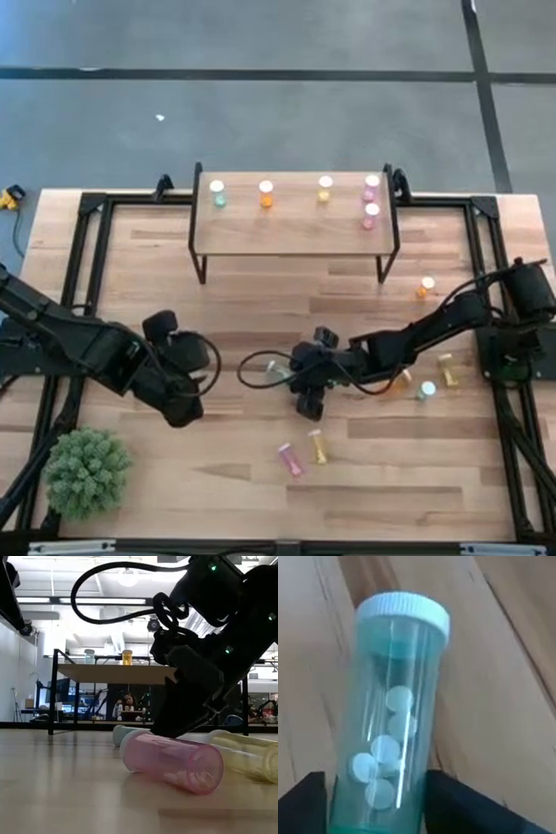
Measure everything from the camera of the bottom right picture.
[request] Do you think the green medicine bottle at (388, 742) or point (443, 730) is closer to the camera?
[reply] Should be the green medicine bottle at (388, 742).
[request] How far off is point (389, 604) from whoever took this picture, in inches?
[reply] 4.0 in or so.
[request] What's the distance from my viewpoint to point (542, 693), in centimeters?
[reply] Point (542, 693) sits about 12.5 cm away.
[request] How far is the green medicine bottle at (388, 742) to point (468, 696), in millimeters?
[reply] Roughly 35 mm in a straight line.
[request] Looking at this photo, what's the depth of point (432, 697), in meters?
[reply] 0.107 m, roughly.
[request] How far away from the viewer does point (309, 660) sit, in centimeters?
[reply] It's 12.6 cm away.
